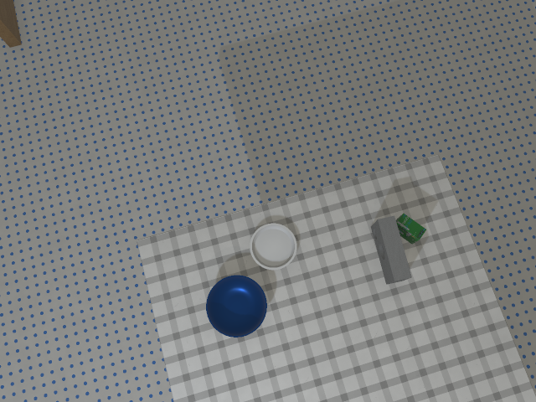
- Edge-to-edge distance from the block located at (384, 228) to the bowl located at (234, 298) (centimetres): 26.9 centimeters
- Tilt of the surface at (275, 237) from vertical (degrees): 90 deg
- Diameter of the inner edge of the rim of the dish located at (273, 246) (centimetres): 9.6 centimeters
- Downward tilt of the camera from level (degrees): 75 deg
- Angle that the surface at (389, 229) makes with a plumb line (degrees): 90 deg
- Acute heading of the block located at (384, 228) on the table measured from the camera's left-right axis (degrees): 78 deg
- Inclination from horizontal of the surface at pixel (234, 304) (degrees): 0 deg
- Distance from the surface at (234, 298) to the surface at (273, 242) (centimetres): 15.2 centimeters
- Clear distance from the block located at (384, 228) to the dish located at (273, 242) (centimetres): 17.6 centimeters
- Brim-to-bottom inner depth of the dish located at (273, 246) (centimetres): 1.3 centimeters
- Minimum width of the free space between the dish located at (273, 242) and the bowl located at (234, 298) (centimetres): 4.2 centimeters
